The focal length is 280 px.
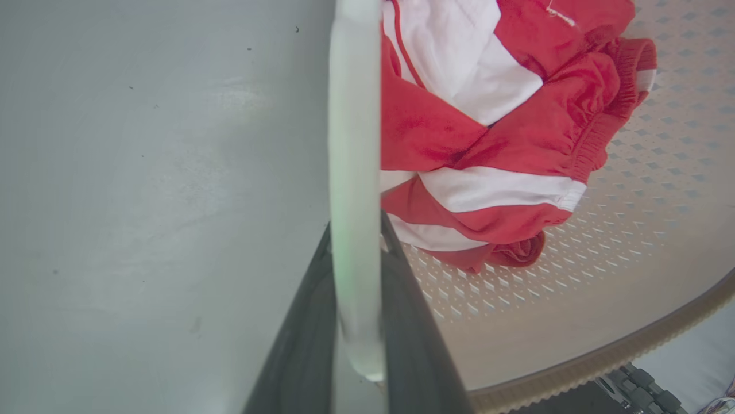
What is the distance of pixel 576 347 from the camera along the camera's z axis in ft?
0.518

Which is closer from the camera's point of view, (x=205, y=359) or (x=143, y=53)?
(x=143, y=53)

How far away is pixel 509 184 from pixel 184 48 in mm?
233

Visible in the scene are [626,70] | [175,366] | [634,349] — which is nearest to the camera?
[634,349]

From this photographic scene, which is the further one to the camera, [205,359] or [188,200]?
[205,359]

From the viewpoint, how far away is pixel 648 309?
0.581 feet

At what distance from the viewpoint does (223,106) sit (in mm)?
201

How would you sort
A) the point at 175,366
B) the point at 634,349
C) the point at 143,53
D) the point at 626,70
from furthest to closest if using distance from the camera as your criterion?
1. the point at 175,366
2. the point at 626,70
3. the point at 143,53
4. the point at 634,349

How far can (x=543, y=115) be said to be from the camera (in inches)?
7.25

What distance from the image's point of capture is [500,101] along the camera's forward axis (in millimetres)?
189

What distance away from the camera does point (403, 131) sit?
19.4cm

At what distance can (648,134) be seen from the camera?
23.3 cm

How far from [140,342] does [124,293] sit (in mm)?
55

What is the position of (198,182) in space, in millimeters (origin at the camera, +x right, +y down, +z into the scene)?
(-128, -12, 215)

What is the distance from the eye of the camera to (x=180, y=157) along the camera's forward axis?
0.207 metres

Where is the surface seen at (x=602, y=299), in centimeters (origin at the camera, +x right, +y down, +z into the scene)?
(16.5, 7.0, 18.9)

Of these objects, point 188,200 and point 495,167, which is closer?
point 495,167

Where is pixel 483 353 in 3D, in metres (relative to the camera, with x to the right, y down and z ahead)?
(0.067, 0.088, 0.158)

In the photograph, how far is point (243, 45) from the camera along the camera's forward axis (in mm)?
190

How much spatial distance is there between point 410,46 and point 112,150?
225mm

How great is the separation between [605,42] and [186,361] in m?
0.456

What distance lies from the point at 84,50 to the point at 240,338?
10.26 inches

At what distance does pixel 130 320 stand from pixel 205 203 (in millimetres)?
130
